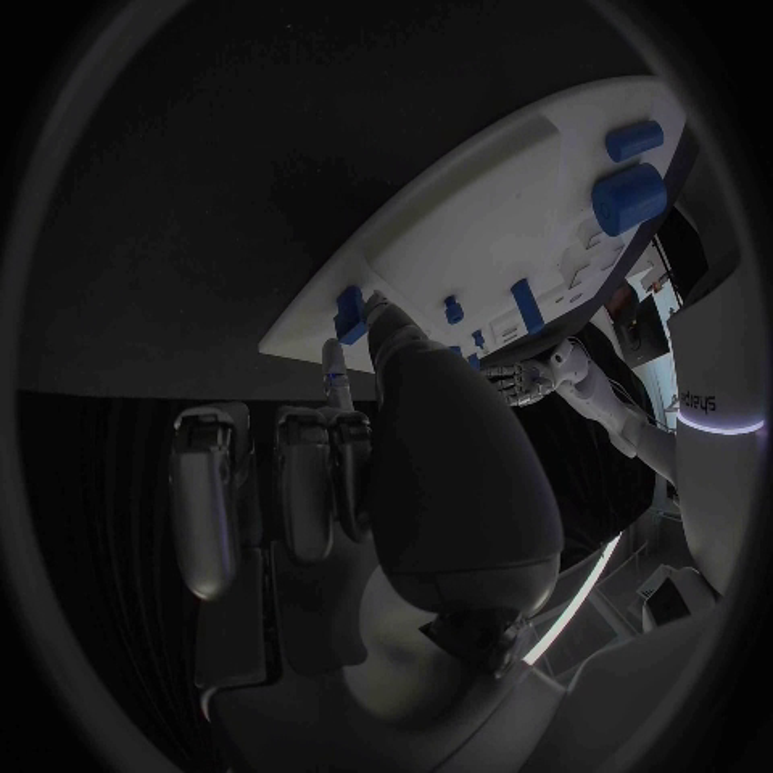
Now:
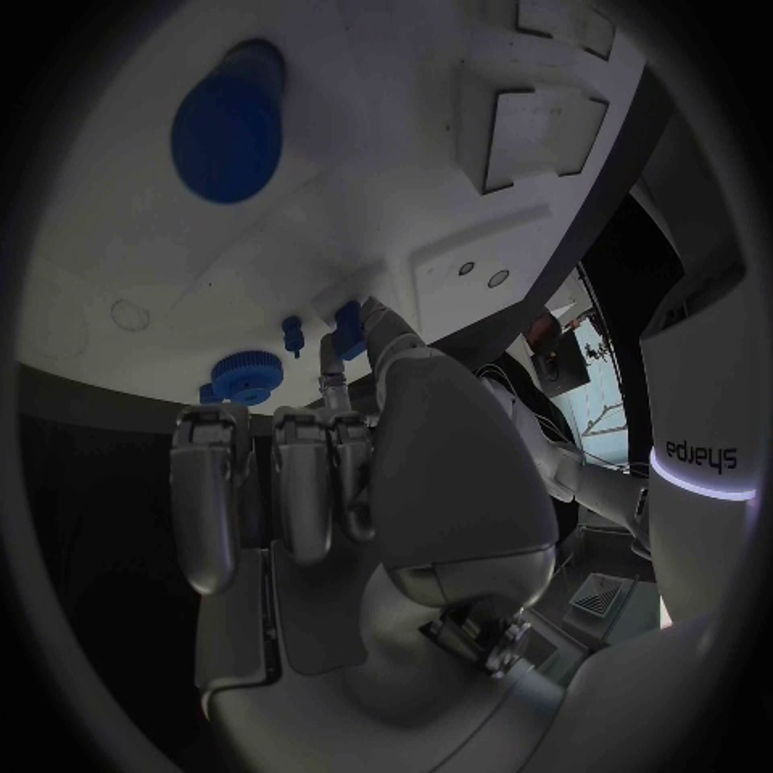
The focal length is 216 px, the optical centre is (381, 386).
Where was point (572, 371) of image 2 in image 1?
[652, 340]
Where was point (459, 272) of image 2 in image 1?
[555, 301]
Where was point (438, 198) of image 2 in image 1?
[549, 281]
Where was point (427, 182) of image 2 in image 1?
[546, 279]
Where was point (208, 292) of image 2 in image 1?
[458, 325]
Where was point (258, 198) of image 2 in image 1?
[503, 305]
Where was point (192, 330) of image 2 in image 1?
[437, 340]
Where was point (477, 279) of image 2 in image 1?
[563, 301]
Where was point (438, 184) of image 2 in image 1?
[550, 278]
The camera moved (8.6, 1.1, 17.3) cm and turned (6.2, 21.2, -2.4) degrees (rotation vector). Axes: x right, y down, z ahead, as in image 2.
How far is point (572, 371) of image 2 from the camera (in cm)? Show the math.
Match in image 1: (652, 340)
Lens distortion: too large to triangulate
Estimated depth ≈ 120.3 cm
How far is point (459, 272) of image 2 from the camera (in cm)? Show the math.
Match in image 1: (555, 301)
Lens distortion: too large to triangulate
Estimated depth ≈ 14.7 cm
